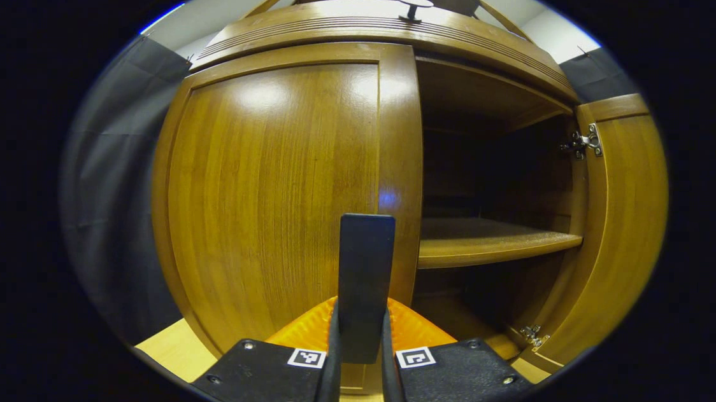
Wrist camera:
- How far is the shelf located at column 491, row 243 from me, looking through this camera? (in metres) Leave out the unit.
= 0.179
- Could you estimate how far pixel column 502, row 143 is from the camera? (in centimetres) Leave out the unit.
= 34.5
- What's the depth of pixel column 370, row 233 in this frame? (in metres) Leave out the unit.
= 0.106
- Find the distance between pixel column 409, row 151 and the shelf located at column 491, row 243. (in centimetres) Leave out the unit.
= 14.5
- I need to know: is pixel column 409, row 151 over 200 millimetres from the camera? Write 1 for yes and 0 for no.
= 0
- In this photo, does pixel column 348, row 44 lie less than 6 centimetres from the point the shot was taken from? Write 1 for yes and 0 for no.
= 0
